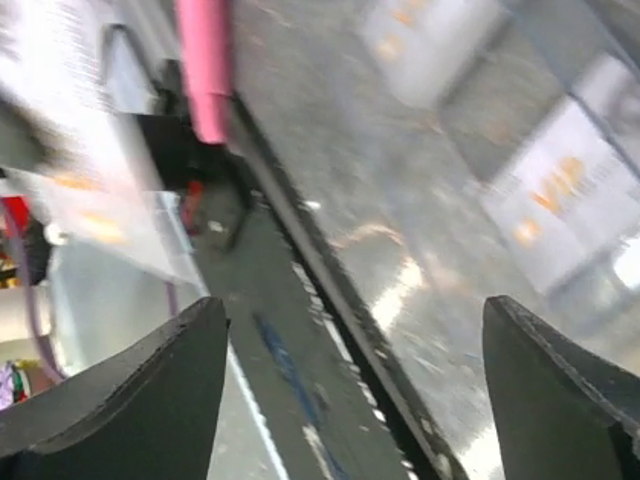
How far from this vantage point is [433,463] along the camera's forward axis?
0.35 metres

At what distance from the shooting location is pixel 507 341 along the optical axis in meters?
0.12

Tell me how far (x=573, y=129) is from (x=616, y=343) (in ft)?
0.29

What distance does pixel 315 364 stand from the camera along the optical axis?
435mm

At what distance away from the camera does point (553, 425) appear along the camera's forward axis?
0.10m

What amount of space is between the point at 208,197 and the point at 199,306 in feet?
1.35

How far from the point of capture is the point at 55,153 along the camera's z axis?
0.542 feet

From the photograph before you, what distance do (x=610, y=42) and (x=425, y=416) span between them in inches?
8.19

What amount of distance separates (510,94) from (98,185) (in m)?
0.20

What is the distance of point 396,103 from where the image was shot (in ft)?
1.19

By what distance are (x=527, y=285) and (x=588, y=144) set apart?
68mm

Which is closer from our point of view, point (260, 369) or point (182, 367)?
point (182, 367)

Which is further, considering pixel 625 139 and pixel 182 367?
pixel 625 139

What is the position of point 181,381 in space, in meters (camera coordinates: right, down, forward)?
(-0.023, 0.024, 0.113)

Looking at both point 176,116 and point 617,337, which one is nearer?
point 617,337

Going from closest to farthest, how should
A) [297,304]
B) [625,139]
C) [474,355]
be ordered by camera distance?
[625,139], [474,355], [297,304]

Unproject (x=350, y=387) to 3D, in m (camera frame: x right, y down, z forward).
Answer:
(0.019, 0.090, 0.405)

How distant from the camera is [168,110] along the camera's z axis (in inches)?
23.24

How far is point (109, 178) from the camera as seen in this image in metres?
0.16

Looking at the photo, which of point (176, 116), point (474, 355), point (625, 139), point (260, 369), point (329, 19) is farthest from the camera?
point (176, 116)

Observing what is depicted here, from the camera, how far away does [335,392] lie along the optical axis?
0.42m

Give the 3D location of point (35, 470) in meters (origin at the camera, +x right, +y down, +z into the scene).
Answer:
(-0.027, 0.022, 0.064)

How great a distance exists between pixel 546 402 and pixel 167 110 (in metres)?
0.54
